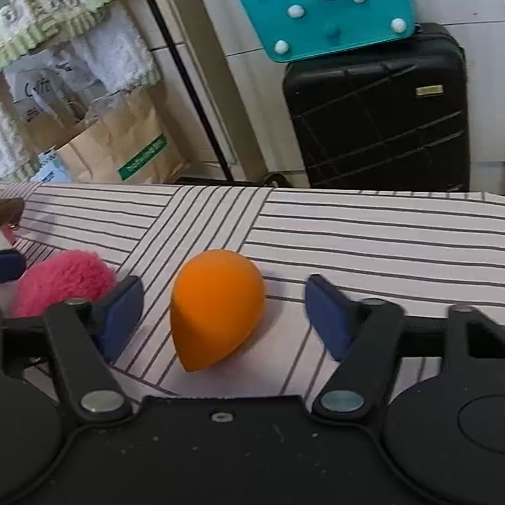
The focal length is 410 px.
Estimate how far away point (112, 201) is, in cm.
29.2
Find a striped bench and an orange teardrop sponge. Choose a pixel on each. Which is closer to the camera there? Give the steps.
Striped bench: at (389, 235), depth ≈ 17.9 cm
Orange teardrop sponge: at (215, 314), depth ≈ 14.6 cm
Comparison: 14.6 < 17.9
Closer: orange teardrop sponge
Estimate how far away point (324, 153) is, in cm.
75.3
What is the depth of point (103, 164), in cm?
105.5
